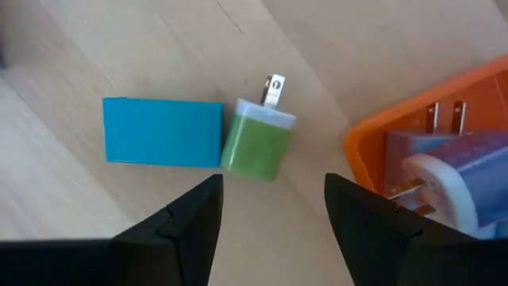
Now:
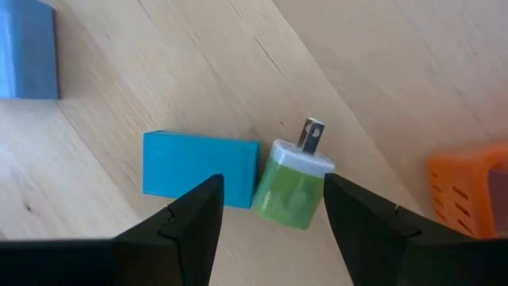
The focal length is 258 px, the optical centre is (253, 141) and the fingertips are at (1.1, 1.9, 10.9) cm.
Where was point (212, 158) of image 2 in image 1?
[177, 121]
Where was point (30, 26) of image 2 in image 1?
out of view
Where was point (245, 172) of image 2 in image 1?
[211, 133]
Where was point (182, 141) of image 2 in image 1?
[144, 105]
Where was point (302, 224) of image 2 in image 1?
[269, 175]
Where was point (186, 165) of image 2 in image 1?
[151, 129]
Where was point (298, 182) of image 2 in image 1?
[263, 135]
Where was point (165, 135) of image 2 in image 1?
[126, 100]
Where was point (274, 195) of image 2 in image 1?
[240, 149]
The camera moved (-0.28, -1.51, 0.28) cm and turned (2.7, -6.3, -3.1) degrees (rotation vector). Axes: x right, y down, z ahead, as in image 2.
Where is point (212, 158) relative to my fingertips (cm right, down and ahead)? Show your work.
In image 1: (177, 121)
Lens distortion: small
Without the rotation = (177, 121) rotated by (-2.7, 6.3, 3.1) degrees = (208, 130)
Shift in y = 130 - 158 = -28 px
Pixels from centre = 130 - 141 = -11 px
Depth = (focal length * move down - pixels from centre * move ahead) / shift = (258 * (-1.51) - (-11) * 0.28) / (-28) = (-389.58 - (-3.08)) / (-28) = -386.5 / (-28) = 13.8 cm
Right of the camera = (x - centre x) * depth / focal length = (212 - 253) * 13.8 / 258 = -2.2 cm
Down from the camera = (y - centre y) * depth / focal length = (158 - 141) * 13.8 / 258 = 0.9 cm
From the fingertips = (right, down, depth) - fingertips = (-2.2, 0.9, 13.8) - (1.1, 1.9, 10.9) = (-3.3, -1.0, 2.9) cm
Would the fingertips close on that exact spot? no
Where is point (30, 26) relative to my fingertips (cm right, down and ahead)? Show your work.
In image 1: out of view, so can't triangulate
Depth by eye: about 13.9 cm
Right of the camera = (x - centre x) * depth / focal length = (30 - 253) * 13.9 / 258 = -12.0 cm
Down from the camera = (y - centre y) * depth / focal length = (26 - 141) * 13.9 / 258 = -6.2 cm
From the fingertips = (right, down, depth) - fingertips = (-12.0, -6.2, 13.9) - (1.1, 1.9, 10.9) = (-13.1, -8.1, 3.0) cm
Would the fingertips close on that exact spot? no
